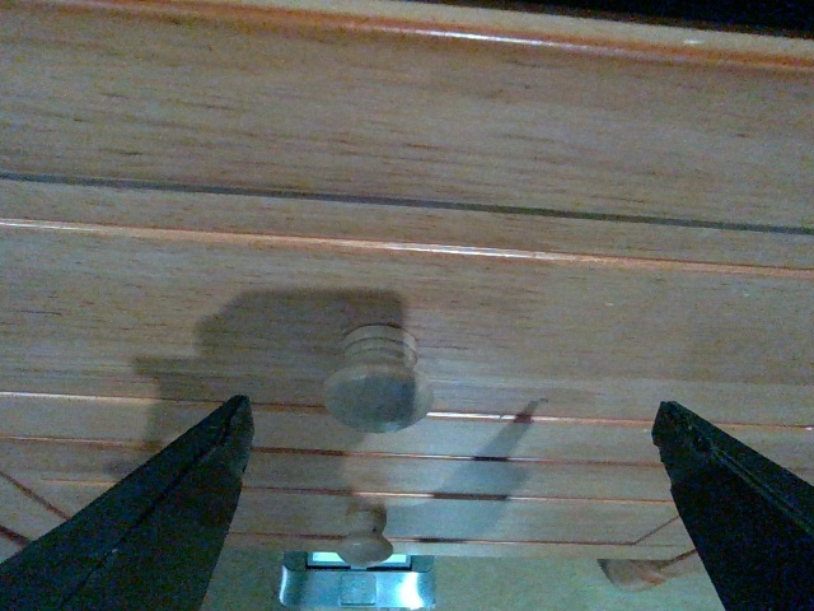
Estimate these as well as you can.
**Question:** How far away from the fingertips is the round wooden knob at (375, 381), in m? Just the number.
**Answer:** 0.017

